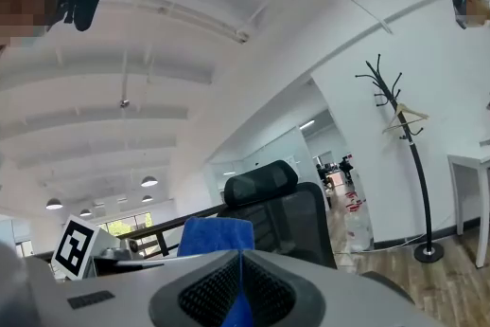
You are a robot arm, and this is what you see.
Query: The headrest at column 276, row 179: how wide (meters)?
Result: 0.162 meters
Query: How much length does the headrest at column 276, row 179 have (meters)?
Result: 0.340 meters
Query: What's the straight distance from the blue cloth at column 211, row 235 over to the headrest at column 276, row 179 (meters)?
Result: 0.549 meters
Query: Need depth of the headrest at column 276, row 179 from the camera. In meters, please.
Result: 0.671 meters
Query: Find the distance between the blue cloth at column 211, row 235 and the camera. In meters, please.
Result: 0.164 meters
